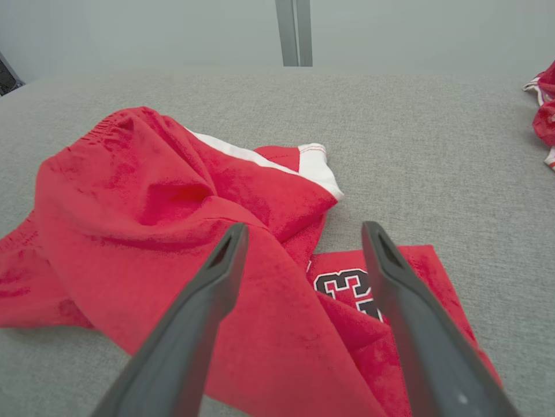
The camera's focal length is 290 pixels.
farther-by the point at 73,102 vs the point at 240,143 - 13.0 centimeters.
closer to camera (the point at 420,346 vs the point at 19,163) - The point at 420,346.
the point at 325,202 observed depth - 17.4 centimeters.
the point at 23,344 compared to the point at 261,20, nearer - The point at 23,344.
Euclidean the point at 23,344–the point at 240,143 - 21.7 centimeters.
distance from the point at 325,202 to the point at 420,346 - 11.6 centimeters.
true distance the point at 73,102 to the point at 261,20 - 46.7 centimeters.
